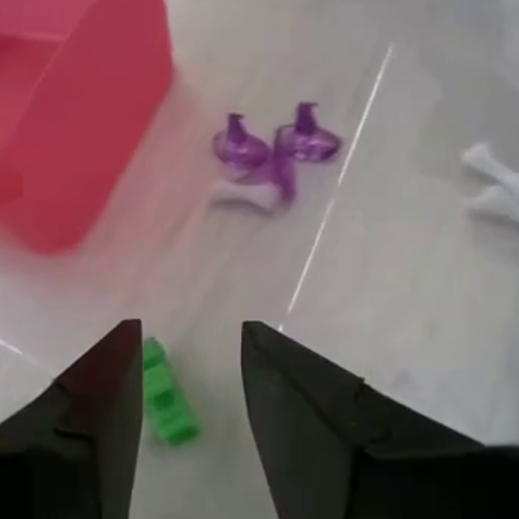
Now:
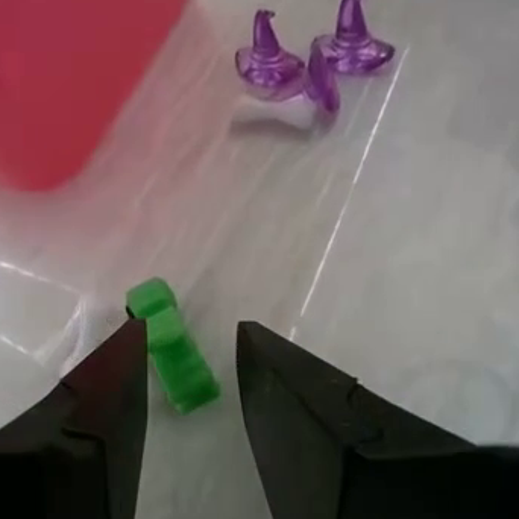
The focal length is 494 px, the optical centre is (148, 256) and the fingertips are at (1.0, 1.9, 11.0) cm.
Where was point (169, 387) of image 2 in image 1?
[161, 427]
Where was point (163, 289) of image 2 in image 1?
[155, 347]
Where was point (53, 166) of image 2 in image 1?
[60, 231]
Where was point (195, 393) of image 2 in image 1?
[181, 432]
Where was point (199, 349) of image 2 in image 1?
[184, 395]
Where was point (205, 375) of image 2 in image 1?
[190, 417]
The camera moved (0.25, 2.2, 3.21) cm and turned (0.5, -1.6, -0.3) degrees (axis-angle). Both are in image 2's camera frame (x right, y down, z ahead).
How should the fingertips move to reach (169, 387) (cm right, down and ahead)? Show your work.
Same point in image 1: (161, 427)
Lens distortion: small
With the camera's turn undone = (161, 427) rotated by (-0.5, 1.6, 0.3) degrees = (174, 432)
Disparity in y = 432 − 387 = 45 px
Pixels from centre = 432 − 256 = 176 px
Depth = (focal length × move down − pixels from centre × move ahead) ÷ disparity = (494 × 2.2 − 176 × 3.21) ÷ 45 = (1086.8 − 564.96) ÷ 45 = 521.84 ÷ 45 = 11.6 cm
Right of the camera = (x − centre x) × depth ÷ focal length = (169 − 148) × 11.6 ÷ 494 = 0.5 cm
Down from the camera = (y − centre y) × depth ÷ focal length = (387 − 256) × 11.6 ÷ 494 = 3.1 cm
Offset = (right, down, depth) − fingertips = (0.5, 3.1, 11.6) − (1.0, 1.9, 11.0) = (-0.5, 1.2, 0.6) cm
If I closed now, would that point be between the fingertips? maybe
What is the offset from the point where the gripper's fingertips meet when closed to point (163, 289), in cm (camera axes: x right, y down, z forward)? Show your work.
Same point in image 1: (155, 347)
Lens distortion: small
With the camera's turn undone = (155, 347) rotated by (-0.5, 1.6, 0.3) degrees = (168, 352)
Disparity in y = 352 − 289 = 63 px
Pixels from centre = 352 − 256 = 96 px
Depth = (focal length × move down − pixels from centre × move ahead) ÷ disparity = (494 × 2.2 − 96 × 3.21) ÷ 63 = (1086.8 − 308.16) ÷ 63 = 778.64 ÷ 63 = 12.4 cm
Right of the camera = (x − centre x) × depth ÷ focal length = (163 − 148) × 12.4 ÷ 494 = 0.4 cm
Down from the camera = (y − centre y) × depth ÷ focal length = (289 − 256) × 12.4 ÷ 494 = 0.8 cm
Offset = (right, down, depth) − fingertips = (0.4, 0.8, 12.4) − (1.0, 1.9, 11.0) = (-0.6, -1.1, 1.4) cm
If I closed now, would that point be between the fingertips? no
